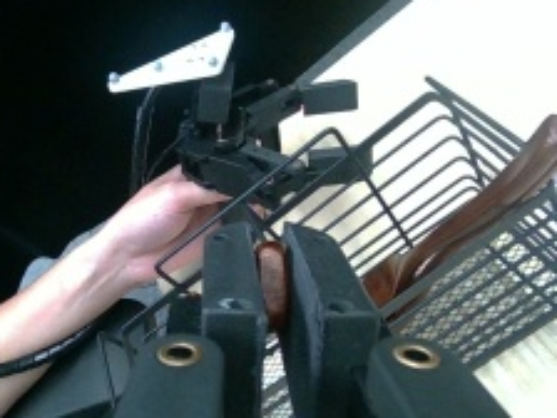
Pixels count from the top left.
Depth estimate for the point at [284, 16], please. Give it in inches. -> 44.0 in
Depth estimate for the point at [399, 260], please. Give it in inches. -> 11.4 in
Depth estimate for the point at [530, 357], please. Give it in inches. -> 12.1 in
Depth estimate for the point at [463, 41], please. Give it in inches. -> 17.8 in
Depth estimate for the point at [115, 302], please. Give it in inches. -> 16.3 in
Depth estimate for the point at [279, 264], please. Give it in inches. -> 4.2 in
